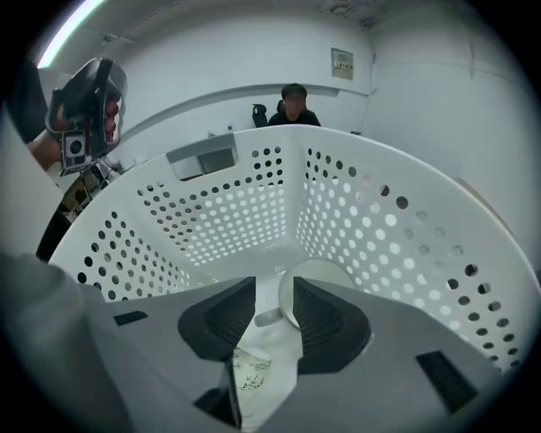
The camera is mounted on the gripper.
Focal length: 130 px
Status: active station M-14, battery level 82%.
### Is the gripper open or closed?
It is open.

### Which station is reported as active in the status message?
The active station is M-14.

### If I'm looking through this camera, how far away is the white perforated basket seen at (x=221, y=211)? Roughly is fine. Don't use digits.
eighteen centimetres

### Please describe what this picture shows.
A wide-angle view shows a gripper with dark fingers reaching into a white plastic basket in a white-walled room, with a person in the background and another handheld device at the left.

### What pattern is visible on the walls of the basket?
The walls of the basket are covered with rows of round holes.

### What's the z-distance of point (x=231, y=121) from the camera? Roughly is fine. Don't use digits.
one hundred eighty-seven centimetres

